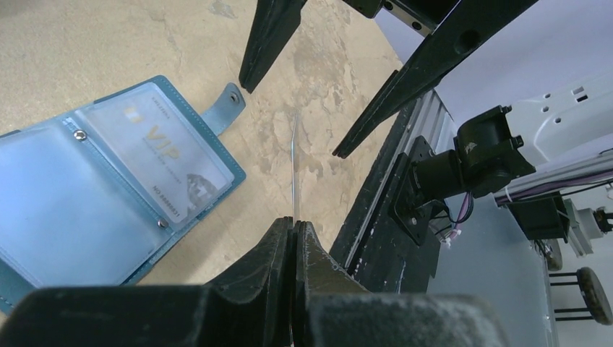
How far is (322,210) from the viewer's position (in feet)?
1.05

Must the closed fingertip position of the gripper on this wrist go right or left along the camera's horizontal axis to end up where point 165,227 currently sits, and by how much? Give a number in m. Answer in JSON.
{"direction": "left", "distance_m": 0.087}

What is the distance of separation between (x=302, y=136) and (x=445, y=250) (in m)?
0.29

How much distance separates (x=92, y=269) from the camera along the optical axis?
0.16 m

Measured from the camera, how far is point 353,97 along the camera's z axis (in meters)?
0.44

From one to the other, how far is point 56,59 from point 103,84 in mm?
28

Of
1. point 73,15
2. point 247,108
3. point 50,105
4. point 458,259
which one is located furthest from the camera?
point 458,259

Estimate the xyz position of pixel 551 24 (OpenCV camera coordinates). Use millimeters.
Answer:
(411, -255, 525)

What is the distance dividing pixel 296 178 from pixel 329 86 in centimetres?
15.7

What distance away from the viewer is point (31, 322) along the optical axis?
3.0cm

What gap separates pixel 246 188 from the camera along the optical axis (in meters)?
0.26

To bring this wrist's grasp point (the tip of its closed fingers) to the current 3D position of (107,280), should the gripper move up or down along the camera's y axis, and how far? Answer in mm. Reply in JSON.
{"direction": "down", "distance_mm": 32}

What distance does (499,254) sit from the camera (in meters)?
0.61

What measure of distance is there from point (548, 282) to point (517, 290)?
273 millimetres

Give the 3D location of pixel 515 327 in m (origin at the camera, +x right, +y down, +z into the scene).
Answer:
(0.365, 0.272, 0.548)

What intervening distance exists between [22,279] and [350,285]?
169 millimetres

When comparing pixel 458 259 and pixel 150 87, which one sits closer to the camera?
pixel 150 87

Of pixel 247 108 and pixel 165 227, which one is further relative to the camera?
pixel 247 108

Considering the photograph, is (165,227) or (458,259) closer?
(165,227)

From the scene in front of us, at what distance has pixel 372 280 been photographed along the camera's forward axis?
33.1cm

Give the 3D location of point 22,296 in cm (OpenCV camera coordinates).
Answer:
(-13.9, 5.8, 14.9)

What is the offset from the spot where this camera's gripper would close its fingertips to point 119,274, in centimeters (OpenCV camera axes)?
(-9.9, 3.1, 2.4)

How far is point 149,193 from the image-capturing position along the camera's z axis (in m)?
0.20

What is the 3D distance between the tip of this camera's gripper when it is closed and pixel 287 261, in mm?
55

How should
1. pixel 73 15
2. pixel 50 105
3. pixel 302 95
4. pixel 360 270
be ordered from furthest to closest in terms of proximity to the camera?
pixel 302 95 → pixel 360 270 → pixel 73 15 → pixel 50 105

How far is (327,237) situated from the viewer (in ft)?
1.03

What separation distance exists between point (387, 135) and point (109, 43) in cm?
36.6
